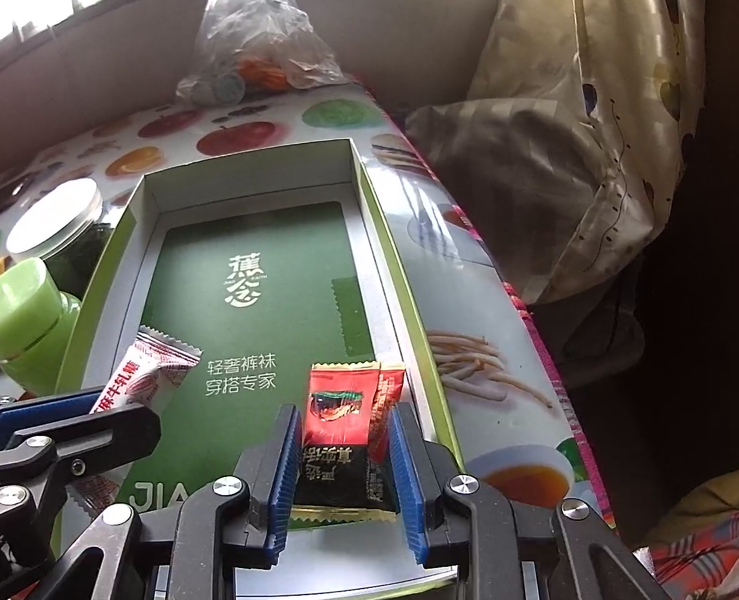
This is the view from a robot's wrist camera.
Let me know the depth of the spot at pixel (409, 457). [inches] About 3.5 in from the camera.
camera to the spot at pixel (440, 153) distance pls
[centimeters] That's 53.8 cm.
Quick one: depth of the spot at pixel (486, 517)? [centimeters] Around 6.6 cm.
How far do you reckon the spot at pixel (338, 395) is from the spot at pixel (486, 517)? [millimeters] Approximately 70 mm.
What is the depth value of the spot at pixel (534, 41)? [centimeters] Depth: 45.1 cm.
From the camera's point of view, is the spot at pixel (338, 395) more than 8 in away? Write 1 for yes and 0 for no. 0
